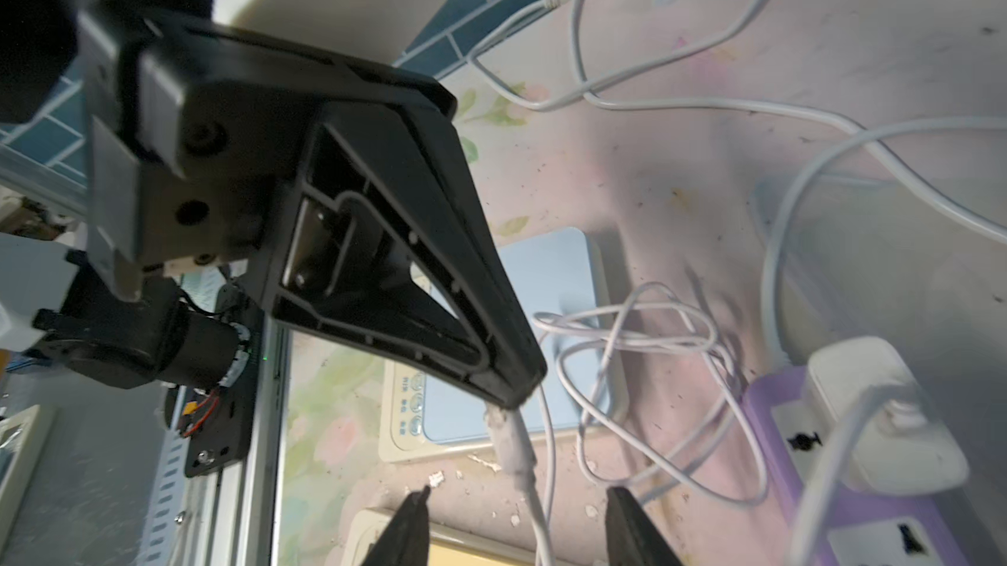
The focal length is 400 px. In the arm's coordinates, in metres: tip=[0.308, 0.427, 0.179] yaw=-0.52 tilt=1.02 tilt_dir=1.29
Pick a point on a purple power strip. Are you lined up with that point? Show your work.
Purple power strip: pixel (773, 390)
Going straight down, the gripper lands at: (611, 515)
Offset right in the image ~ 0.093 m
Offset up in the image ~ 0.055 m
Image right, in the arm's axes = (cos(yaw), sin(yaw)) = (cos(-0.52), sin(-0.52)) = (0.868, -0.497)
Image up, in the arm's axes = (-sin(yaw), cos(yaw)) = (0.497, 0.868)
Move = offset right * image right + offset up * image up = 0.093 * (0.868, -0.497) + 0.055 * (0.497, 0.868) = (0.108, 0.002) m
Goal = tip + move = (0.308, 0.427) + (0.108, 0.002) = (0.416, 0.429) m
Distance to move = sqrt(0.108**2 + 0.002**2) = 0.108 m
Lined up (within 0.02 m)? 0.108 >= 0.02, so no
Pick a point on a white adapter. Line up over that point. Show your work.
White adapter: pixel (907, 459)
Going straight down, the gripper lands at: (611, 515)
Offset right in the image ~ 0.113 m
Offset up in the image ~ 0.015 m
Image right, in the arm's axes = (cos(yaw), sin(yaw)) = (cos(-0.52), sin(-0.52)) = (0.868, -0.497)
Image up, in the arm's axes = (-sin(yaw), cos(yaw)) = (0.497, 0.868)
Move = offset right * image right + offset up * image up = 0.113 * (0.868, -0.497) + 0.015 * (0.497, 0.868) = (0.106, -0.043) m
Goal = tip + move = (0.308, 0.427) + (0.106, -0.043) = (0.414, 0.384) m
Distance to move = sqrt(0.106**2 + (-0.043)**2) = 0.114 m
Lined up to begin with (within 0.02 m)? 0.114 >= 0.02, so no
